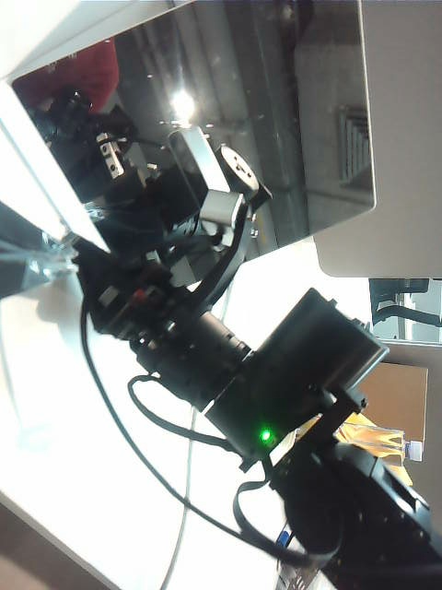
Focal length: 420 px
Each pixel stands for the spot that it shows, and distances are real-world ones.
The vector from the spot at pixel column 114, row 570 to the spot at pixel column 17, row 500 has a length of 6 inches.
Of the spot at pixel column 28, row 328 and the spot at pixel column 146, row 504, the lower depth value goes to the spot at pixel column 28, row 328.
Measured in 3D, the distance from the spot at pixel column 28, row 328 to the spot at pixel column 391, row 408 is 33 inches.
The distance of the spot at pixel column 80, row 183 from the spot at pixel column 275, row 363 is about 8 inches.
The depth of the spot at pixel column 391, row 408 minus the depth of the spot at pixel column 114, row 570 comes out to 22 inches.
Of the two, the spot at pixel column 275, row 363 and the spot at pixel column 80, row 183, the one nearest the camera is the spot at pixel column 275, row 363.
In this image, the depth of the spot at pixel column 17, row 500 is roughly 11 inches.
